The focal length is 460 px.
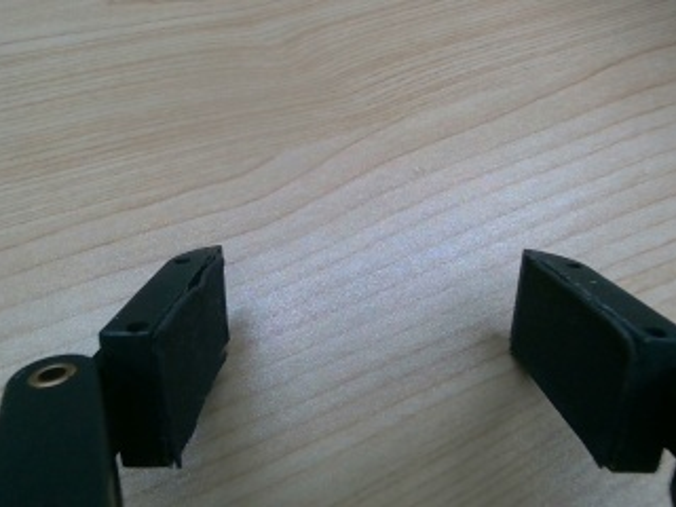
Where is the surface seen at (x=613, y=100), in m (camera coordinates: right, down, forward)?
(0.089, -0.050, 0.150)

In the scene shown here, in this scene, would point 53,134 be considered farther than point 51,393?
Yes

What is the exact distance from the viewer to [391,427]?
9.9 centimetres

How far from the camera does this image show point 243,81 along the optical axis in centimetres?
15.1

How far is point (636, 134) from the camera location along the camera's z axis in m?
0.14

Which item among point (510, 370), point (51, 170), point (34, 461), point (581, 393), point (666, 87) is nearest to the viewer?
point (34, 461)

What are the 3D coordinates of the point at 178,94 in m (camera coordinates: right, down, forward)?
(-0.052, -0.052, 0.147)

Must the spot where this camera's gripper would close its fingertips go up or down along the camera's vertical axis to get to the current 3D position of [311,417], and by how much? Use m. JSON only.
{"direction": "down", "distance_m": 0.028}

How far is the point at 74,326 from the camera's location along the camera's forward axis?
0.355 ft

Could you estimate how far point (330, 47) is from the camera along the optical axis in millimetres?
160

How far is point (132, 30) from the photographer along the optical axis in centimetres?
16.2

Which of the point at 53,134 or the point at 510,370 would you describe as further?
the point at 53,134

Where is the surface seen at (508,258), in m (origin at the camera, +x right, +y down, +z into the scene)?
(0.044, 0.001, 0.120)

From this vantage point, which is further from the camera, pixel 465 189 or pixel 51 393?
pixel 465 189

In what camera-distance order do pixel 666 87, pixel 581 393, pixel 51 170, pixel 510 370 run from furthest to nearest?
pixel 666 87 > pixel 51 170 > pixel 510 370 > pixel 581 393

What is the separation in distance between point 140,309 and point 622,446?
0.238 feet

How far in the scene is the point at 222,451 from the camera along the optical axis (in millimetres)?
96

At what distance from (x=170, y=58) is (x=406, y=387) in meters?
0.13

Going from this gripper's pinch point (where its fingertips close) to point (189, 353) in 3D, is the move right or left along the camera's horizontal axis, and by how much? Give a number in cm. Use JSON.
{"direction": "left", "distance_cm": 3.1}

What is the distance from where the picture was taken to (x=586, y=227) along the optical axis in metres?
0.13

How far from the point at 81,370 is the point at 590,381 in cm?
7.3

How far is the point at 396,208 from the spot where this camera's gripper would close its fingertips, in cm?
2.6

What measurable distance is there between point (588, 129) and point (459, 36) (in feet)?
0.18

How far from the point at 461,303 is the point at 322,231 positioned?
0.04m

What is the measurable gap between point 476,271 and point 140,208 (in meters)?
0.09

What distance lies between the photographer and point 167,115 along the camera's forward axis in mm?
142

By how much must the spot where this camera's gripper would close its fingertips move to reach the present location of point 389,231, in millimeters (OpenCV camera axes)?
(7, -13, 10)
